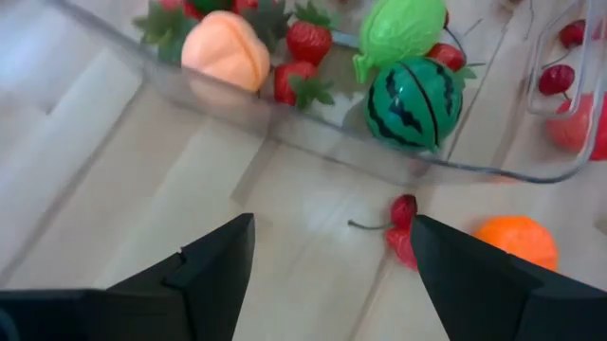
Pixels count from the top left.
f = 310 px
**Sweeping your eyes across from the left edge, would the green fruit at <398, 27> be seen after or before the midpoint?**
after

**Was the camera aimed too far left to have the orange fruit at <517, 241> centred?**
yes

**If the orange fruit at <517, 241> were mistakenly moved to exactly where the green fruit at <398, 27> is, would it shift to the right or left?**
left

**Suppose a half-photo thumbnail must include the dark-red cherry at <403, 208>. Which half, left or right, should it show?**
right

